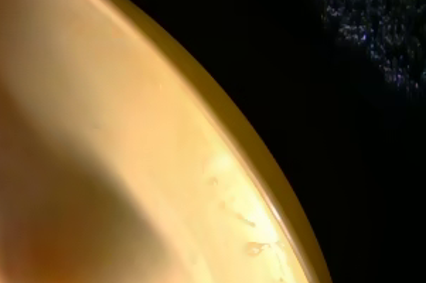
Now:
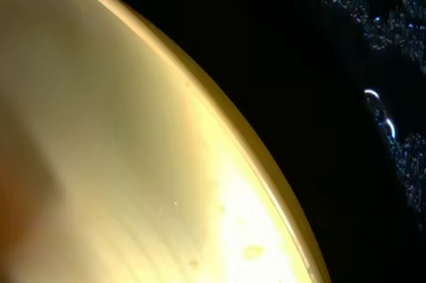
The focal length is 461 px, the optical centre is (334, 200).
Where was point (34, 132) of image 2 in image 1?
out of view
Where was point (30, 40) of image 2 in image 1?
out of view
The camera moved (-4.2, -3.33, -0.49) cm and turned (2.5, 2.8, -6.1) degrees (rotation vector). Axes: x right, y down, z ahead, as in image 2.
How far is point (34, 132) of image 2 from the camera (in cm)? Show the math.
Same point in image 1: out of view, so can't triangulate
Depth ~ 10.4 cm
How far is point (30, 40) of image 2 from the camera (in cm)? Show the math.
Same point in image 1: out of view, so can't triangulate
Depth ~ 9.6 cm
